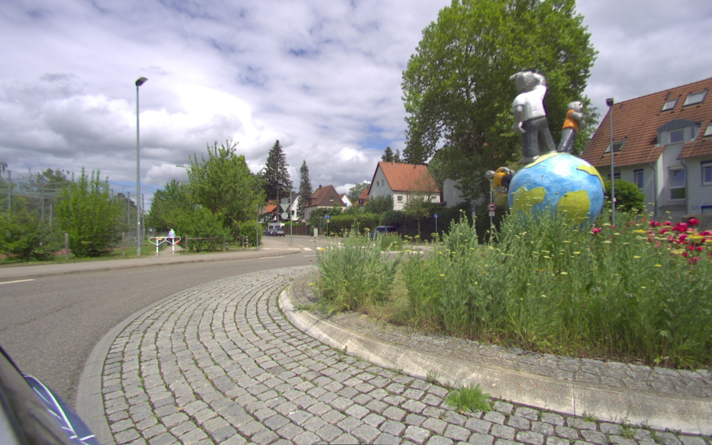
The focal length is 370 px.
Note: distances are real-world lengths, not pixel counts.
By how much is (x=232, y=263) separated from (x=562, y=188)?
13.9 m

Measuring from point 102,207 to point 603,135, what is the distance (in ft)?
115

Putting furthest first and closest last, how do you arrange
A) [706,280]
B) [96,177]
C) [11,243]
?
[96,177] > [11,243] > [706,280]

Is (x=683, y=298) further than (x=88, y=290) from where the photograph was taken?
No

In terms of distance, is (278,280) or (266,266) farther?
(266,266)

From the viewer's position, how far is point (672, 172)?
82.2ft

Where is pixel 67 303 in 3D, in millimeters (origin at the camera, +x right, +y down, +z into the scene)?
(-5734, 1625, 7506)

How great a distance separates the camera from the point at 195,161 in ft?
77.0

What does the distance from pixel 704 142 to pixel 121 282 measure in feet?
105

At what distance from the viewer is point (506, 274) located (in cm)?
470

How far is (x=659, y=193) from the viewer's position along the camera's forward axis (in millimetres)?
24848

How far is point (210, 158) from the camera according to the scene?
23.3 metres

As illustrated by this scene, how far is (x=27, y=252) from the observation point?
14697 mm

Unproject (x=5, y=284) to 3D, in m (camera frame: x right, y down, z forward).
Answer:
(-9.77, 1.73, 10.47)

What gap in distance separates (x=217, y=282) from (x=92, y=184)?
417 inches

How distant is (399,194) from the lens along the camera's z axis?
57.8 meters

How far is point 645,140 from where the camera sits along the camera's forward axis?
87.4 ft

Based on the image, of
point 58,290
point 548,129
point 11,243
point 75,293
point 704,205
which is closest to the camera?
point 548,129

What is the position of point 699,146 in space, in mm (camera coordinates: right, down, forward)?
(21778, -4511, 23047)

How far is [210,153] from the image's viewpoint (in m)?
23.4

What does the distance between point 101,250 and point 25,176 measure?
460 inches

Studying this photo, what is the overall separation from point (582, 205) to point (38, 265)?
17.7m

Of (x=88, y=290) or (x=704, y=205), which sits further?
(x=704, y=205)
